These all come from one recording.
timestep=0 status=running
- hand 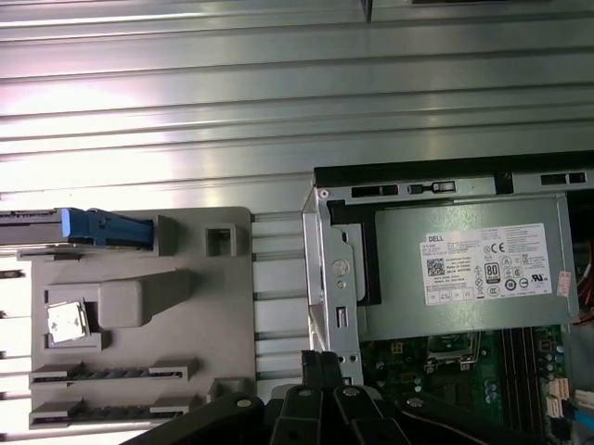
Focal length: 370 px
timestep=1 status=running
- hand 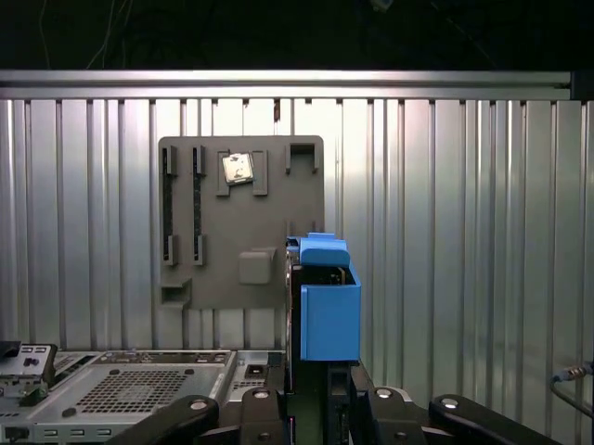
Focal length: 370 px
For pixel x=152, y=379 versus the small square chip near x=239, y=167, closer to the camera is pixel x=152, y=379.
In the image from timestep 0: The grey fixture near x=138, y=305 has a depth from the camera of 22.4 cm.
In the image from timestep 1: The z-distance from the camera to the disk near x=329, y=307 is 11.6 cm.
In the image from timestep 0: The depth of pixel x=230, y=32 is 38.4 cm.
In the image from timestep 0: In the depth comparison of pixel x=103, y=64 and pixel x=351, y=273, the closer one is pixel x=351, y=273.
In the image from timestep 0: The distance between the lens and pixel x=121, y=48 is 38.0 cm.
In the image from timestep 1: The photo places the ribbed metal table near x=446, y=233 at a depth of 47.4 cm.
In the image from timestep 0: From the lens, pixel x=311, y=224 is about 36.4 cm away.
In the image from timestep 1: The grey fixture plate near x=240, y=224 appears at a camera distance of 46.2 cm.
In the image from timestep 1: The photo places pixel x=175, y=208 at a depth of 45.7 cm.
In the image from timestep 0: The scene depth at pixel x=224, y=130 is 37.8 cm.
